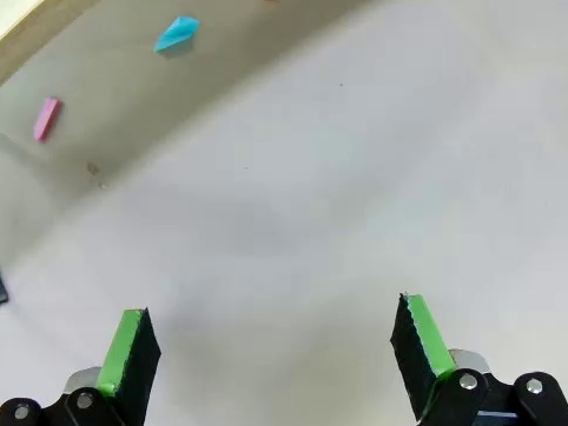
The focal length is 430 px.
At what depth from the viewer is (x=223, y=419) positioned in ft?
0.764

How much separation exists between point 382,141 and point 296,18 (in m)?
0.092

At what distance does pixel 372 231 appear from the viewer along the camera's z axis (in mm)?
232

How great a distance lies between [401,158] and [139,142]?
0.505 ft

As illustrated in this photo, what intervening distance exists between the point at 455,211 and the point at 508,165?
0.145ft

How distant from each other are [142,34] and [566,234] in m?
0.295

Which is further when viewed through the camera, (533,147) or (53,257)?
(53,257)

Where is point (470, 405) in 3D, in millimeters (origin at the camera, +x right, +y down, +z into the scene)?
(44, 45, 86)

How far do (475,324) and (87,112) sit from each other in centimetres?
27.0

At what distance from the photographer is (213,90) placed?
0.244m

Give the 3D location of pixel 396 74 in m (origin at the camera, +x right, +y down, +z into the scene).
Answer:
(0.066, -0.080, 0.235)

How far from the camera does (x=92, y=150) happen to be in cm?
24.9

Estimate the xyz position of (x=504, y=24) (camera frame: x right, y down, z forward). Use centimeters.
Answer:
(14.2, -12.0, 23.1)

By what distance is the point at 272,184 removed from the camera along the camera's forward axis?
0.238 m

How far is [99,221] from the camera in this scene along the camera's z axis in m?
0.246

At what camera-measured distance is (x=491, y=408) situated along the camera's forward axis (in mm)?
90

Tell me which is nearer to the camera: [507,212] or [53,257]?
[507,212]

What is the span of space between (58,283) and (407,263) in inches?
8.41

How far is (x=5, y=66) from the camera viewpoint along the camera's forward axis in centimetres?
9.4

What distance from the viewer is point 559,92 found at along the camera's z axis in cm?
22.6
